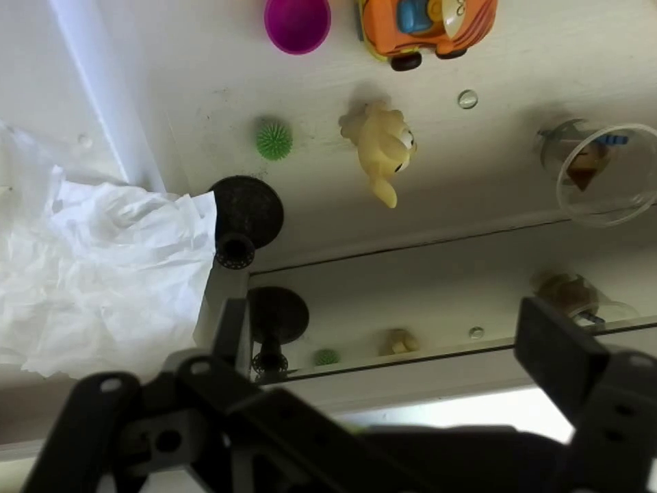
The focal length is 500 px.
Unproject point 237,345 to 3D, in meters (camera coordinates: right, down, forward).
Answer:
(-0.023, 0.025, 0.126)

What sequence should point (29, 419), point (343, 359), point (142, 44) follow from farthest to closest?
point (343, 359) → point (142, 44) → point (29, 419)

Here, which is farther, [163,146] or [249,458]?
[163,146]

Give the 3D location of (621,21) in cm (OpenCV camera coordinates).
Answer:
(28.2, -21.8, 51.1)

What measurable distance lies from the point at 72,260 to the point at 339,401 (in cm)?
21.6

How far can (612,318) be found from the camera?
1.777 feet

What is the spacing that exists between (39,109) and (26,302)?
0.505ft

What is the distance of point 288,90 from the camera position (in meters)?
0.522

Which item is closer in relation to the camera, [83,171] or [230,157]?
[83,171]

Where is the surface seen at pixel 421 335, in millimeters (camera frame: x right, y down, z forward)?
(122, 118, 675)

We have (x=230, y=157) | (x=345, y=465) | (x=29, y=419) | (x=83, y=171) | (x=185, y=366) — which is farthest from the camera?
(x=230, y=157)

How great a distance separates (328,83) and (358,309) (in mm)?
286

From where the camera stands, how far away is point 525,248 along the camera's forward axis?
628mm

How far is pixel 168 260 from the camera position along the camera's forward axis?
358 mm

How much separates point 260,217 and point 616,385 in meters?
0.502

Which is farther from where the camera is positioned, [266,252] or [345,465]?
[266,252]

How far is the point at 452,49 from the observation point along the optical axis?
1.538ft

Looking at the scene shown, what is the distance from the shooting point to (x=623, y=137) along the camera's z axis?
1.522 feet

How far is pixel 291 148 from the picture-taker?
0.545 metres

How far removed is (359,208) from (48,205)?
1.189ft

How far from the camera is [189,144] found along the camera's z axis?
1.798 ft

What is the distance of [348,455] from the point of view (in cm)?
8.0

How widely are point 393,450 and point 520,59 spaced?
1.707 ft
